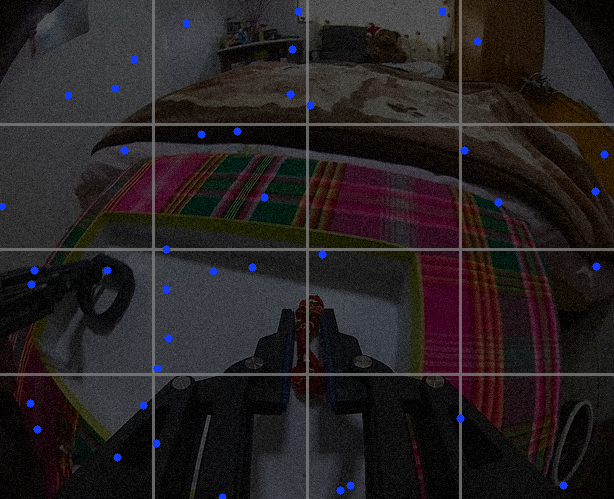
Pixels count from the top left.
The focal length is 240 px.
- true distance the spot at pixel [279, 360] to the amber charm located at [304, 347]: 4.0 centimetres.
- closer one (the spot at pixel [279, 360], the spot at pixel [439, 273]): The spot at pixel [279, 360].
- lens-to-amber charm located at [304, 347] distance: 11.5 centimetres.
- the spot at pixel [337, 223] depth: 18.3 centimetres.
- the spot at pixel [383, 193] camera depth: 20.2 centimetres.
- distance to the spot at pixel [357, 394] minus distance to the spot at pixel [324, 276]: -8.5 centimetres.
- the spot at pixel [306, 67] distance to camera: 104.2 centimetres.
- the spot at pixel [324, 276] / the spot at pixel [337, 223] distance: 5.3 centimetres.
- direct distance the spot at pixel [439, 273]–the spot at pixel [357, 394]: 12.1 centimetres.
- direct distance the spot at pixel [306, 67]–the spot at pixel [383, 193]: 134.0 centimetres.
